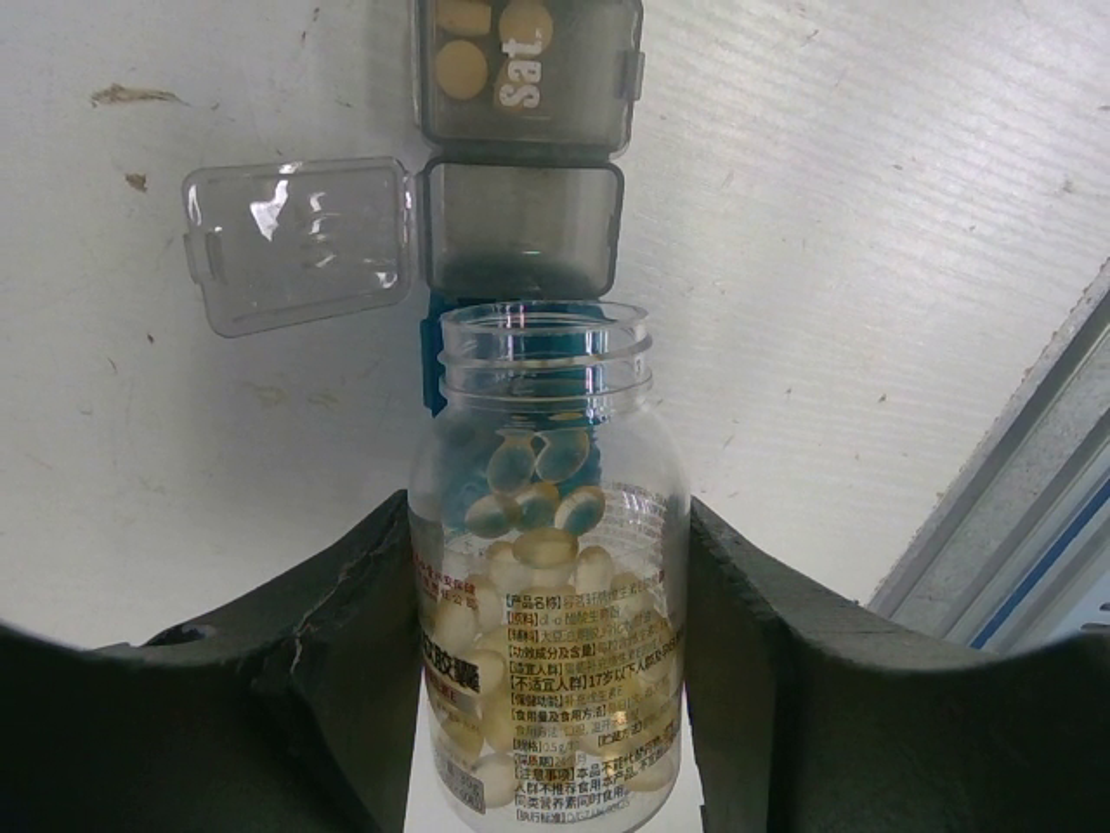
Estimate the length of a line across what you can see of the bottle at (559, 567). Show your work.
True size ≈ 4.5 cm
Edge pixels: (417, 567), (685, 567)
Size in the image = 685 - 417 = 268 px
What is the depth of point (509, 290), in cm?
13.9
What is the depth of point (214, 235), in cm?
10.7
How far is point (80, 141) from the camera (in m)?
0.133
